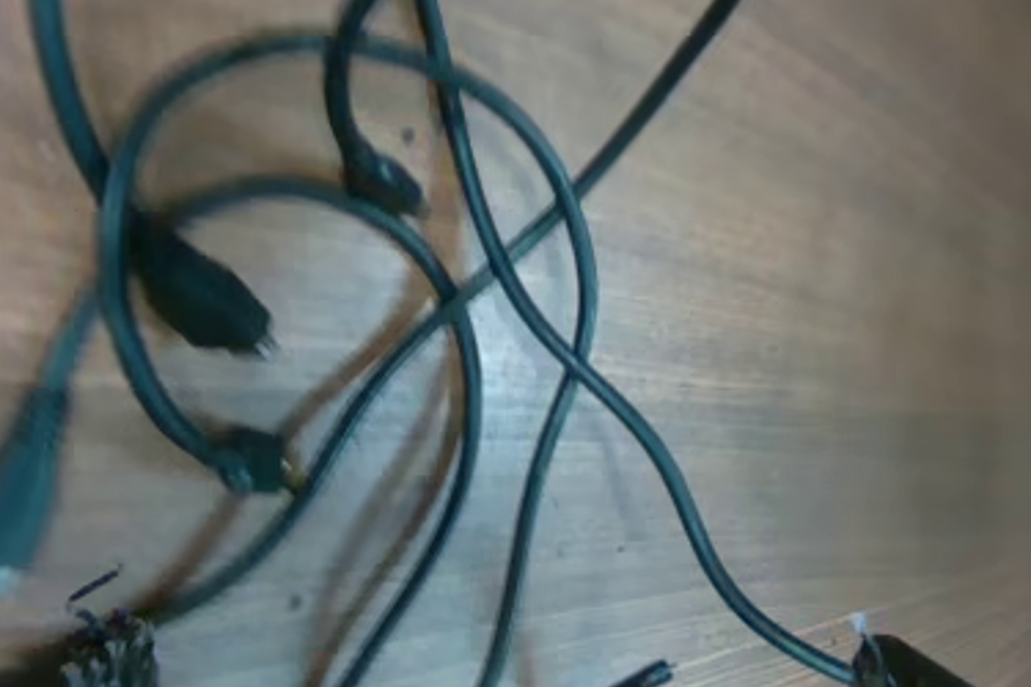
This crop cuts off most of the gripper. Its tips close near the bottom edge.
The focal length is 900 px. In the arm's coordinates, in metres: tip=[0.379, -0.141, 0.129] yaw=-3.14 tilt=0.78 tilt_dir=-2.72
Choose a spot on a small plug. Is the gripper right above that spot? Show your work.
Small plug: at (9, 507)
Spot straight below the gripper: (82, 421)
Gap right in the image ~ -0.017 m
Gap up in the image ~ -0.016 m
Image right, in the arm's axes = (cos(yaw), sin(yaw)) = (cos(-3.14), sin(-3.14)) = (-1.000, -0.002)
Image up, in the arm's axes = (-sin(yaw), cos(yaw)) = (0.002, -1.000)
Move = gap right * image right + gap up * image up = -0.017 * (-1.000, -0.002) + (-0.016) * (0.002, -1.000) = (0.017, 0.016) m
Target = tip + move = (0.379, -0.141) + (0.017, 0.016) = (0.396, -0.125) m
Length of the move = sqrt(0.017**2 + 0.016**2) = 0.023 m
Lined up (within 0.02 m)? 0.023 >= 0.02, so no
